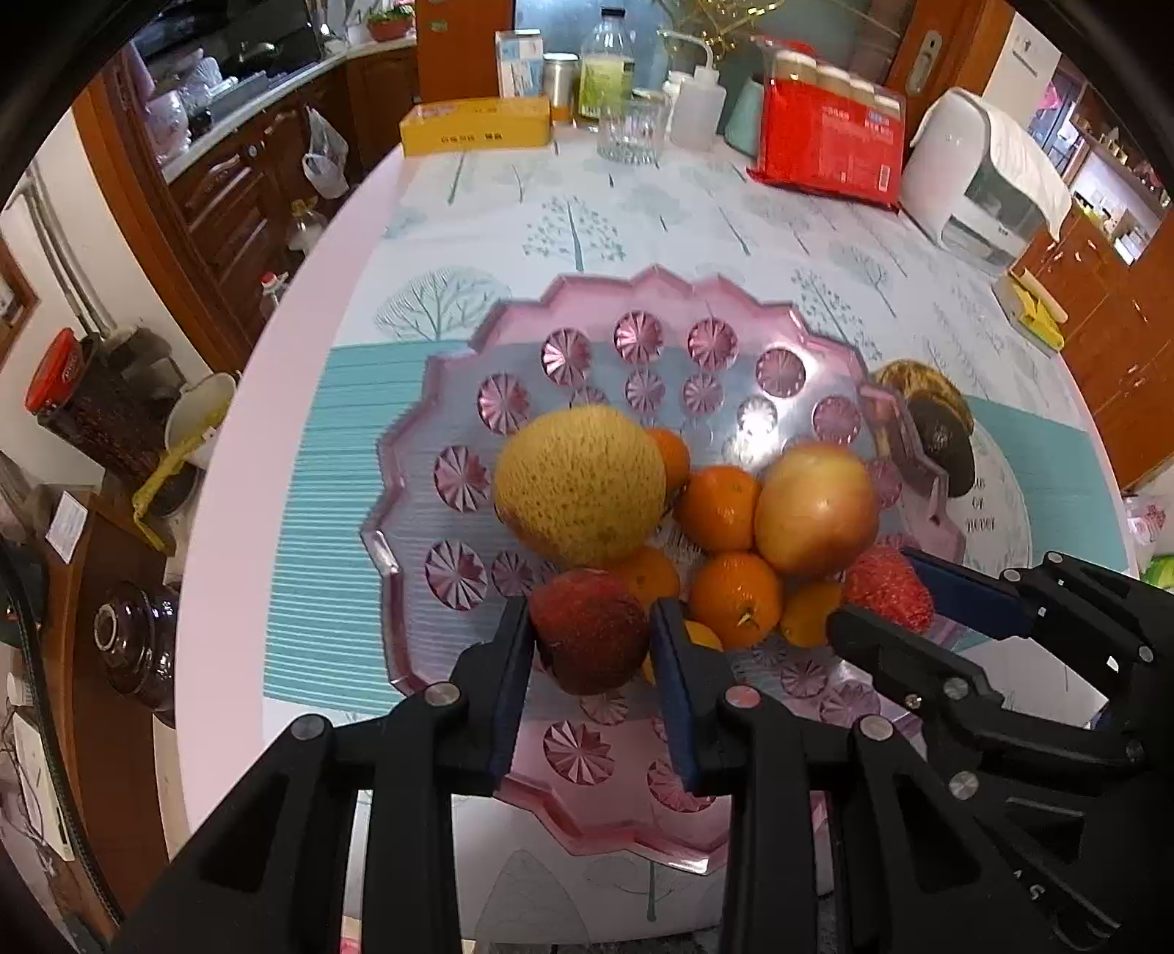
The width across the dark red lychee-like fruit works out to 28 millimetres.
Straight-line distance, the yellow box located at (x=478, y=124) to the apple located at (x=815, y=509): 548 millimetres.
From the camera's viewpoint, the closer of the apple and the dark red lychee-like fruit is the dark red lychee-like fruit.
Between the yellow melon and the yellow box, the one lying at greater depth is the yellow box.
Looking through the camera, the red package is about 387 millimetres away.
